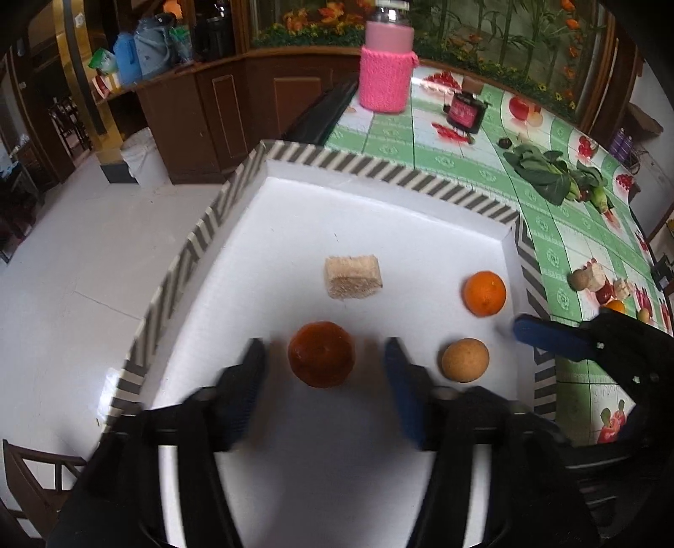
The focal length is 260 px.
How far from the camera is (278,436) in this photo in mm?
113

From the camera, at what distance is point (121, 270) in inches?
41.38

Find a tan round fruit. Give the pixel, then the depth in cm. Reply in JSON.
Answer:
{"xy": [465, 359], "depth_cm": 11.9}

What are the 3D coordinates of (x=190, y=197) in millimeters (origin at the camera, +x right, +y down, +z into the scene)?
(-786, -465, 1325)

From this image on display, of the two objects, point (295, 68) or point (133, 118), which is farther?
point (133, 118)

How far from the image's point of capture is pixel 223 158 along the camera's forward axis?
1.26 m

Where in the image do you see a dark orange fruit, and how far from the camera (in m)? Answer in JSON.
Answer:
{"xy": [320, 354], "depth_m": 0.112}

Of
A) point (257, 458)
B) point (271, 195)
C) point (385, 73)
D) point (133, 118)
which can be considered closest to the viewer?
point (257, 458)

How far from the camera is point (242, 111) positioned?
109.9 centimetres

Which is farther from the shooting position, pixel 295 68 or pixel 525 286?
pixel 295 68

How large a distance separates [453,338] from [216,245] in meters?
0.16

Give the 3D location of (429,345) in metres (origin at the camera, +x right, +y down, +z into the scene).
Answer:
(0.063, 0.041, 0.143)

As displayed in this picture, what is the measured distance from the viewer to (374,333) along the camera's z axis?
0.15m

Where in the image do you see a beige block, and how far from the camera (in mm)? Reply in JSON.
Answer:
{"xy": [353, 276], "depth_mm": 139}

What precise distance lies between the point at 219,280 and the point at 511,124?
577 millimetres

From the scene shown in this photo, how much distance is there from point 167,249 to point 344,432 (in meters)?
1.29

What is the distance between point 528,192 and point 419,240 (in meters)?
0.21

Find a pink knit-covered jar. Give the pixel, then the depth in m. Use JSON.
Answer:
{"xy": [386, 63], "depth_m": 0.255}

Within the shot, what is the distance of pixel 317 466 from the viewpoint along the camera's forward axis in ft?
0.35

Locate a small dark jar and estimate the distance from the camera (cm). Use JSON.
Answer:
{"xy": [463, 113], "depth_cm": 29.5}

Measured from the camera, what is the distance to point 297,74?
0.92 m

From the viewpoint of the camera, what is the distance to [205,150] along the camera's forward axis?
1176mm

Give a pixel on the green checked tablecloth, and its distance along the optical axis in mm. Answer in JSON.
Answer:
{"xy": [454, 156], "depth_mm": 270}
